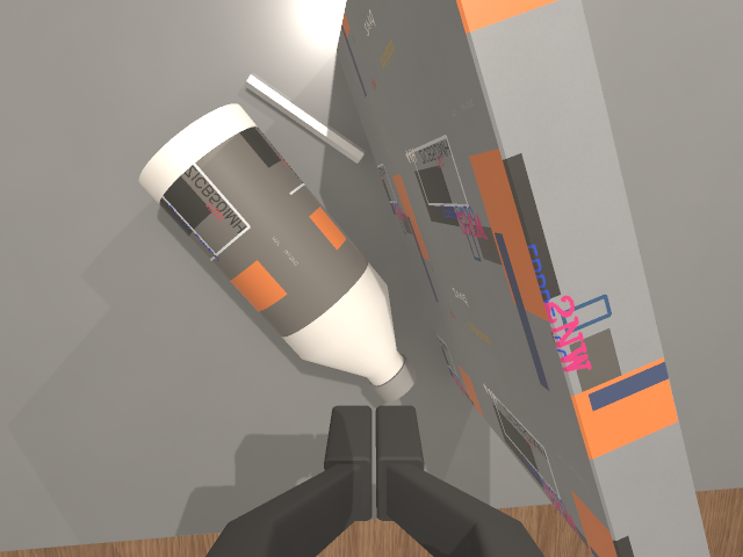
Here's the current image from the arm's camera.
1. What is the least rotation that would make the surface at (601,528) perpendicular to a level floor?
0°.
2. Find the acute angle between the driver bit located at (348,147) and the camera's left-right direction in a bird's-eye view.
33°.
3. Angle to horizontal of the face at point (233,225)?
11°.
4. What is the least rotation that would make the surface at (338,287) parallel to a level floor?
22°.
